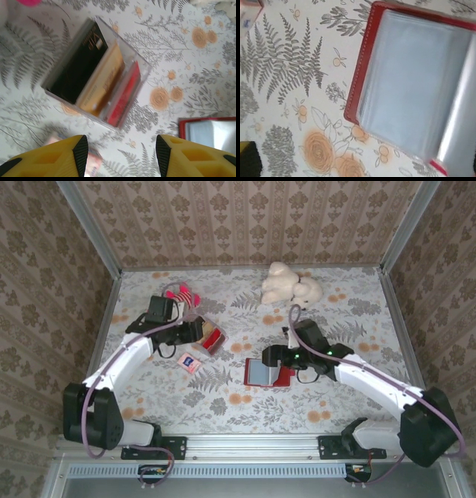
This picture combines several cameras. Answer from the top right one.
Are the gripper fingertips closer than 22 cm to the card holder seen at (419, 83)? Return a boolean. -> true
